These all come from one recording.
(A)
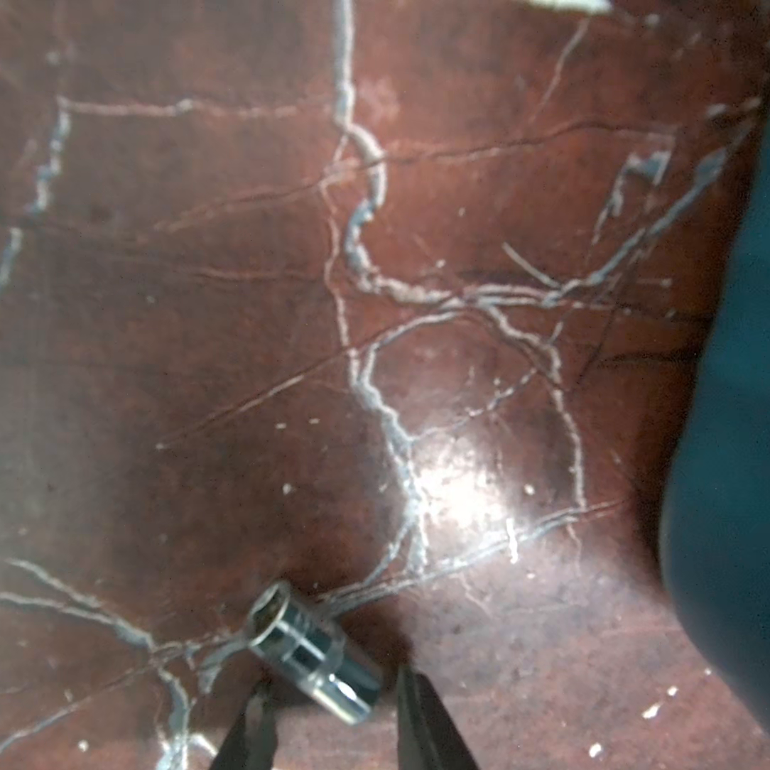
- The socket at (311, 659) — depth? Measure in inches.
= 3.4
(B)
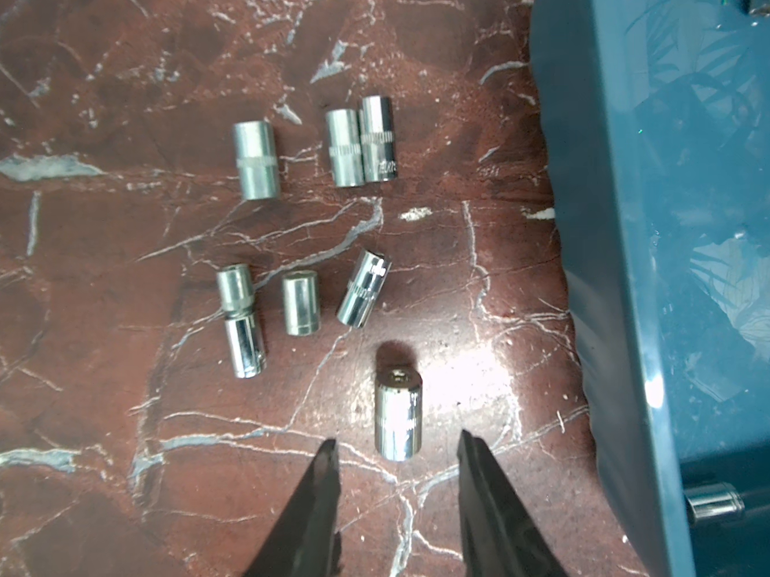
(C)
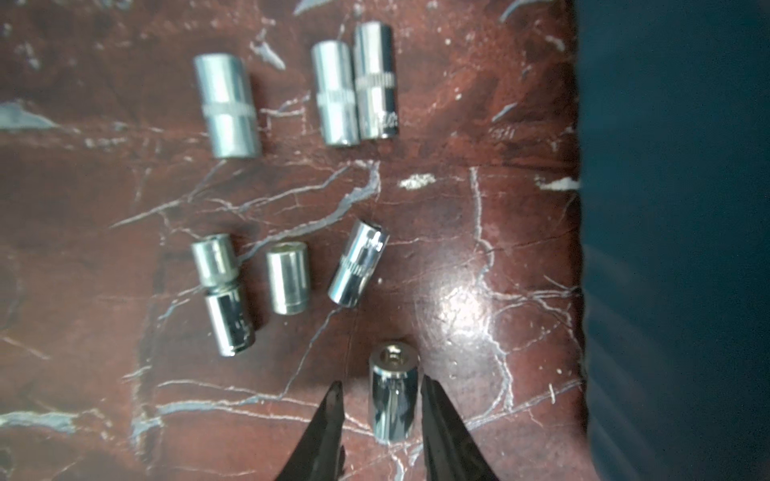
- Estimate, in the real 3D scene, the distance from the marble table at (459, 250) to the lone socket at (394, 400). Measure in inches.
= 2.0
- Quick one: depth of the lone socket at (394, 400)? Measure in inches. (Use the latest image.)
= 3.4
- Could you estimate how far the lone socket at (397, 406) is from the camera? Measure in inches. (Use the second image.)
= 5.3
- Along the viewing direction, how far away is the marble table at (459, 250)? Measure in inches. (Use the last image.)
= 3.7
